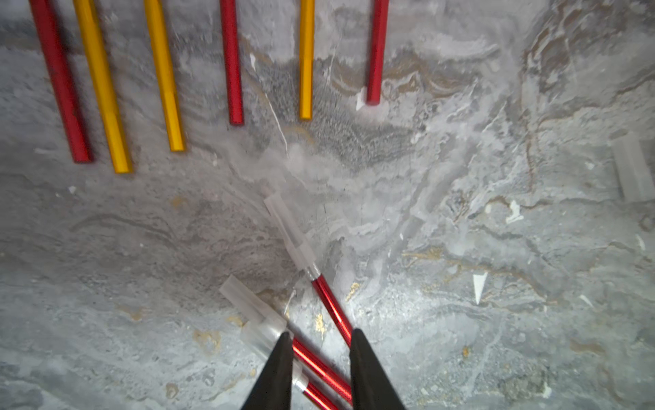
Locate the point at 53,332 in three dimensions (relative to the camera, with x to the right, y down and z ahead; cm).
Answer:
(-14.1, 6.0, 12.0)

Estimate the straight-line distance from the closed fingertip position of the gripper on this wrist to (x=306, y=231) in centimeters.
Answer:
5.4

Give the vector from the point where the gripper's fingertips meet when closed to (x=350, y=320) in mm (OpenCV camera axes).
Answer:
(17, 12, 43)

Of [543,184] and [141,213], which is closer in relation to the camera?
[141,213]

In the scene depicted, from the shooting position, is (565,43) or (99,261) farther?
(565,43)

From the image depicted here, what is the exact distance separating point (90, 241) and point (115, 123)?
5.9cm

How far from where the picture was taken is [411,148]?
0.443ft

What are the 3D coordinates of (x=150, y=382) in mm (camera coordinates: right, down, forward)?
(-96, 90, 128)

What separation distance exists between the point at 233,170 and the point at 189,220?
3.4 cm

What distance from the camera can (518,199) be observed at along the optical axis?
0.477 feet

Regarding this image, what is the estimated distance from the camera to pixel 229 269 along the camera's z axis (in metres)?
0.13

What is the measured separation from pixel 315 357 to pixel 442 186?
12.1 centimetres

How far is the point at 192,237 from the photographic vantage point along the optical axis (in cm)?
12.5

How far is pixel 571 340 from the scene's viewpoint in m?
0.16

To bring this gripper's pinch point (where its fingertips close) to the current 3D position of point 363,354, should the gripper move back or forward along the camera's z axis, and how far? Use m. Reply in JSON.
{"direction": "back", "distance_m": 0.018}

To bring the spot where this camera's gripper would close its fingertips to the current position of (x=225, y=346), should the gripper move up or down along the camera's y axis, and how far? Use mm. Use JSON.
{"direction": "down", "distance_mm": 23}

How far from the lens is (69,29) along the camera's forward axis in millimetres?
111

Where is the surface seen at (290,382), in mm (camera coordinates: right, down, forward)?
(-11, 60, 85)

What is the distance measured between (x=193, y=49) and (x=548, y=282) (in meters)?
0.25

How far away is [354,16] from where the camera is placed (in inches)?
4.95

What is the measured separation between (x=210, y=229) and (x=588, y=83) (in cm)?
24.5

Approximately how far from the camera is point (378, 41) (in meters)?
0.12

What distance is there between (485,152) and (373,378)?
0.449 ft

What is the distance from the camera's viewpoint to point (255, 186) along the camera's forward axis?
0.415ft

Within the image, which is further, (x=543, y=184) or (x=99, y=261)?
(x=543, y=184)
